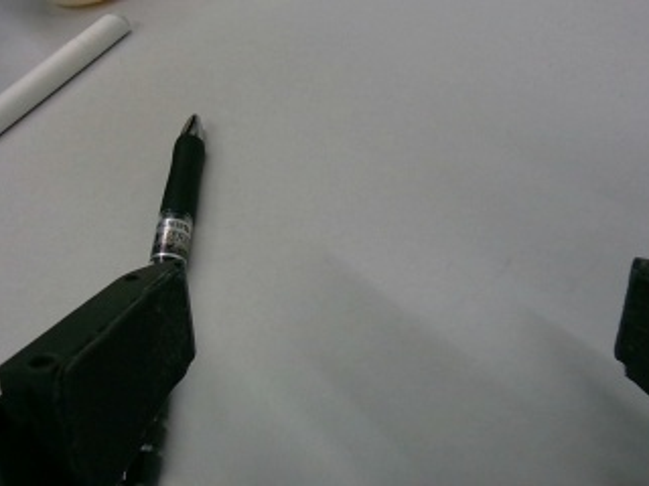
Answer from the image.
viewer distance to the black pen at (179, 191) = 16.4 cm.
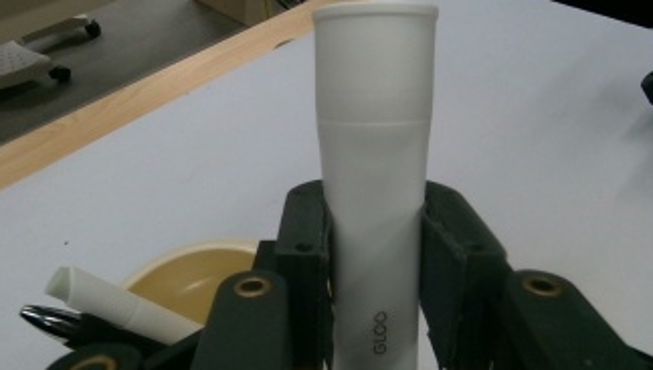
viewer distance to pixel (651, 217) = 29.7 cm.
